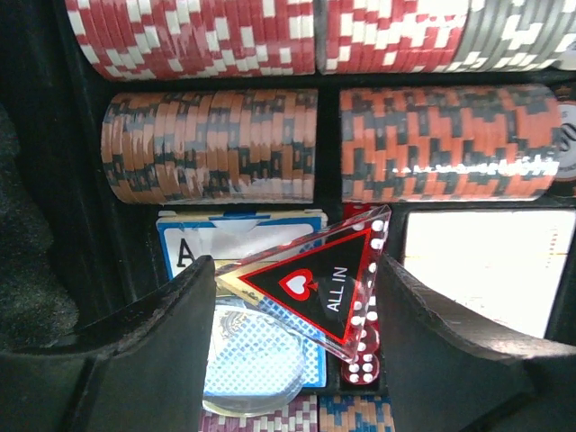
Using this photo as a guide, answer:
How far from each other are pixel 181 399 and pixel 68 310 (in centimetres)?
10.7

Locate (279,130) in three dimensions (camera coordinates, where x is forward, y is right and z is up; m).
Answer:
(0.119, -0.003, 0.026)

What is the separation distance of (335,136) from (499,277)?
0.306 ft

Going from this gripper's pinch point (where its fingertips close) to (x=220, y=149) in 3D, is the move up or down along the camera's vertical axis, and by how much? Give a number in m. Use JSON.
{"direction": "up", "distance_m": 0.039}

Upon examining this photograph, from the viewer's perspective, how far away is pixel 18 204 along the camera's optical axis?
0.428 feet

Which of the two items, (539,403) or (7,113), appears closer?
(539,403)

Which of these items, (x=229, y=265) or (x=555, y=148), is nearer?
(x=555, y=148)

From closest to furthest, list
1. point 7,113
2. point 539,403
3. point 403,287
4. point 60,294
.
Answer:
point 539,403 < point 403,287 < point 7,113 < point 60,294

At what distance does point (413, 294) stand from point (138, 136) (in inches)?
3.71

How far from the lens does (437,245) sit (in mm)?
152

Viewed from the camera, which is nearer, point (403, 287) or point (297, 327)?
point (403, 287)

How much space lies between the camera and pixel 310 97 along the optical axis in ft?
0.404

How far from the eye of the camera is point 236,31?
0.353 feet

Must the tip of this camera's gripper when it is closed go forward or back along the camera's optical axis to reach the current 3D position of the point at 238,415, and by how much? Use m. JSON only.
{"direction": "forward", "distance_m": 0.031}

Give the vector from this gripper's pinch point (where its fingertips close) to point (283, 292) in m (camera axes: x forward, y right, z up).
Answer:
(0.001, -0.005, -0.011)

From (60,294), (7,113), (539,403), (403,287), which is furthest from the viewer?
(60,294)

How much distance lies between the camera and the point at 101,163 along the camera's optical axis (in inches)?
5.13

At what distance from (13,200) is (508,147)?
158 millimetres

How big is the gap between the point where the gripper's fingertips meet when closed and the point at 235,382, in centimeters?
7.0

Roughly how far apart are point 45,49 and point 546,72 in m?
0.159

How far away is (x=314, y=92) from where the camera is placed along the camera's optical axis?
126mm

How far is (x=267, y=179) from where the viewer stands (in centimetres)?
12.4

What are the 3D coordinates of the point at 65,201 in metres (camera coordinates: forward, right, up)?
(0.137, -0.078, 0.005)

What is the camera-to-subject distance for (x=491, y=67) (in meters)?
0.117

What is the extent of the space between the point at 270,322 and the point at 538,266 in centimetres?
11.2

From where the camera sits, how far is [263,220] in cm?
14.9

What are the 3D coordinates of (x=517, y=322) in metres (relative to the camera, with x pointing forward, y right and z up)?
(0.164, 0.100, -0.047)
